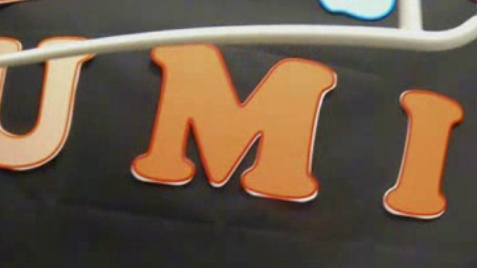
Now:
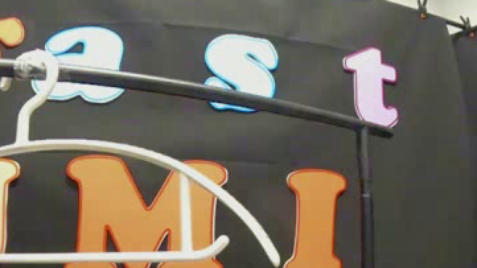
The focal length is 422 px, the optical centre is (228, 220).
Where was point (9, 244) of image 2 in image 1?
[73, 132]
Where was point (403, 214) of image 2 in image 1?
out of view
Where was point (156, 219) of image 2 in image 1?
[249, 119]
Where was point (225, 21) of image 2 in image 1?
out of view
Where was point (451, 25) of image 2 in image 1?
out of view
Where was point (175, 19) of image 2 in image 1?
out of view
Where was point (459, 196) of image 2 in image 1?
out of view
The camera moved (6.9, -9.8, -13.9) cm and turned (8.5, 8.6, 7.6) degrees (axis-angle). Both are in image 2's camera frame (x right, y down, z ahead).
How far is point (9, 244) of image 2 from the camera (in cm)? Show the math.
Same point in image 1: (73, 132)
Lens distortion: too large to triangulate
Depth by eye: about 95.9 cm
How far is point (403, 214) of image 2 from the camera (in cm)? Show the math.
Same point in image 1: out of view, so can't triangulate
Depth by eye: about 118.2 cm
